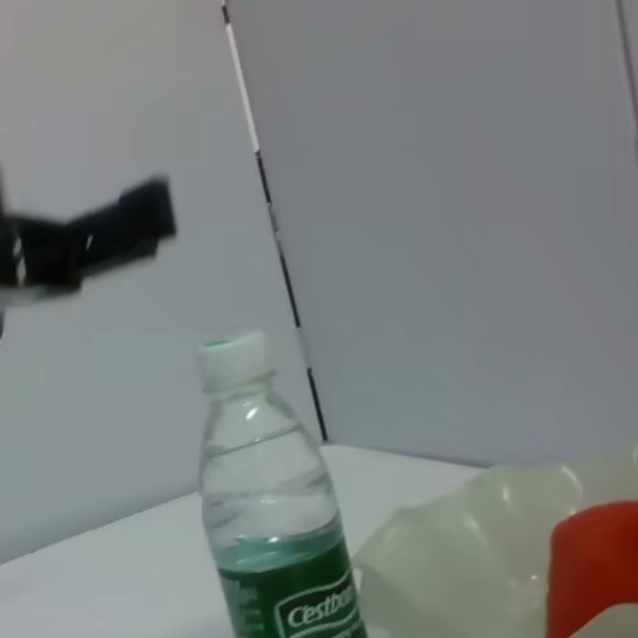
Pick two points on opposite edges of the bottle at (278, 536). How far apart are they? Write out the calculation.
Physical span ~ 5.7 cm
Edges: (213, 553), (340, 521)
Span in the image = sqrt((340 - 213)**2 + (553 - 521)**2) = 131 px
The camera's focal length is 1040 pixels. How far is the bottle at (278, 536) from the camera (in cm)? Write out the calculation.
Distance = focal length * physical span / span in the image = 1040 * 5.7 / 131 = 45.3 cm
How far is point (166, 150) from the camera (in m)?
0.901
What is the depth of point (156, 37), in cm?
88.9
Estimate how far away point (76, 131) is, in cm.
87.0
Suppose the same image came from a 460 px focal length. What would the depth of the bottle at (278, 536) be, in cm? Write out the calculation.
Distance = focal length * physical span / span in the image = 460 * 5.7 / 131 = 20.0 cm
